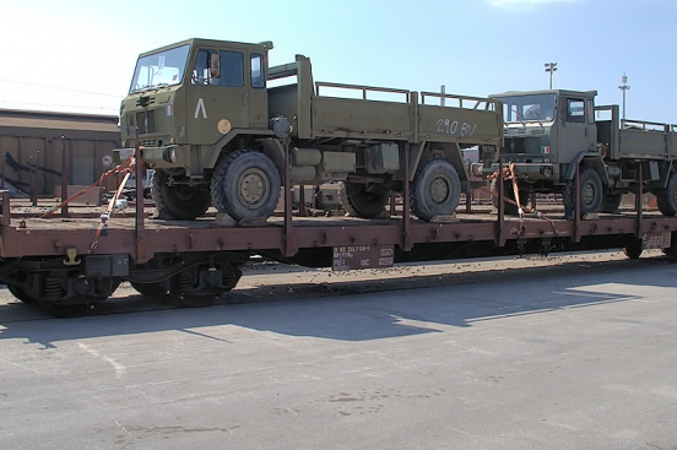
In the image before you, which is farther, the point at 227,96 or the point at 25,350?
the point at 227,96

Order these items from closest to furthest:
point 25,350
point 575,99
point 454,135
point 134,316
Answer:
point 25,350 → point 134,316 → point 454,135 → point 575,99

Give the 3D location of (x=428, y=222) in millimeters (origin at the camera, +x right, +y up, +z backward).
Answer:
(1510, 43, -12876)

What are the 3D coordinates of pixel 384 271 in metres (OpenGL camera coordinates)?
(0.93, -0.93, -15.53)

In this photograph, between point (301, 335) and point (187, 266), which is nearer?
point (301, 335)

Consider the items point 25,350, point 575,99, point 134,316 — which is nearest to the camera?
point 25,350

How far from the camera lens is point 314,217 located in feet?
49.7

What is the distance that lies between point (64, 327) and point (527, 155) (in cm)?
974

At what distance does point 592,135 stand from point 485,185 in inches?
112

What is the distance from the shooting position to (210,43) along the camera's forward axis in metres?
10.3

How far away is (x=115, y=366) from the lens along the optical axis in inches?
274

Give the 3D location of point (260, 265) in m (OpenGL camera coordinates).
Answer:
(-1.58, -0.82, -15.66)

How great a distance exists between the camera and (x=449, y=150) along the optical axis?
13054mm

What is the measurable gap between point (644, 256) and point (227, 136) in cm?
1312

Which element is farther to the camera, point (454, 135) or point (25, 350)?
point (454, 135)

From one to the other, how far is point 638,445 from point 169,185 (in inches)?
335

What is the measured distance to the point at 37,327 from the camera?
8.65 metres

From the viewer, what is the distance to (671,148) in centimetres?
1744

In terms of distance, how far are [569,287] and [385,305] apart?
4021 millimetres

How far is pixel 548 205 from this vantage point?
795 inches

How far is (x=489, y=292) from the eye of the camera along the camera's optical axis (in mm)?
12297

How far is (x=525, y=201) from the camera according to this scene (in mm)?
17062

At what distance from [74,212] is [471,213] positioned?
8.04 m
